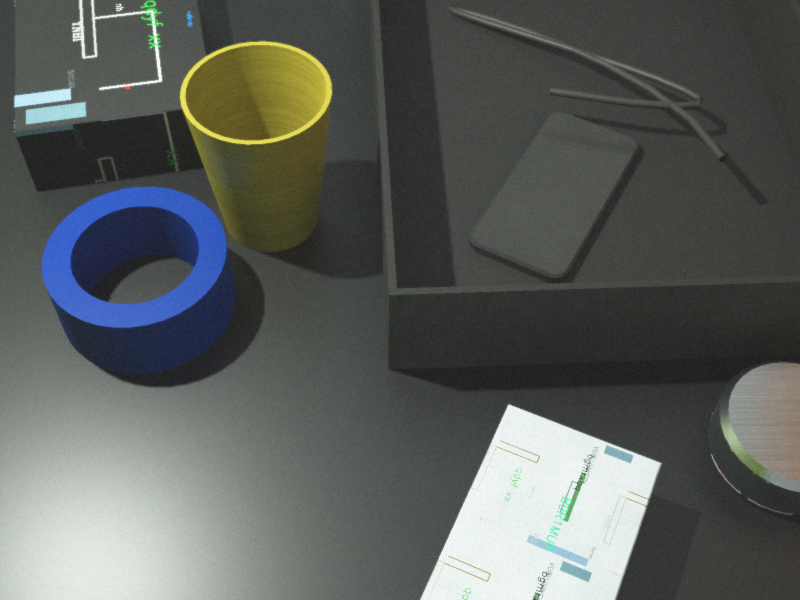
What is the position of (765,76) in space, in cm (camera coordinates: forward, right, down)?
(78.8, 27.6, -16.8)

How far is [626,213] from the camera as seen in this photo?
2.332 ft

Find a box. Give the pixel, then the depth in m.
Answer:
(104, 88), 0.698 m

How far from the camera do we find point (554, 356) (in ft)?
2.08

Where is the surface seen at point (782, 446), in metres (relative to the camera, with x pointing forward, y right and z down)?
(0.568, 0.208, 0.080)

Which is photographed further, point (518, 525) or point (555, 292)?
point (555, 292)

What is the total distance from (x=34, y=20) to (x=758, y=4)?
0.54m

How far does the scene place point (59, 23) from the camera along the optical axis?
29.04 inches

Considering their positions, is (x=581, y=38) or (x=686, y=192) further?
(x=581, y=38)

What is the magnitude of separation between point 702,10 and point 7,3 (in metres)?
0.56

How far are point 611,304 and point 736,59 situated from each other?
31.8cm

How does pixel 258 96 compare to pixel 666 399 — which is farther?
pixel 258 96

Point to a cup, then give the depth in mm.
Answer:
(261,107), 677 mm

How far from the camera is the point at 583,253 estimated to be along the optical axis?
689 millimetres

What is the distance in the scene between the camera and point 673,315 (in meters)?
0.60

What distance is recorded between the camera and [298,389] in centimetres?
62.6

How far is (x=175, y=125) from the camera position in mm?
698

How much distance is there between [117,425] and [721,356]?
1.202ft

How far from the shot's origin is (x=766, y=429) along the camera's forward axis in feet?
1.88
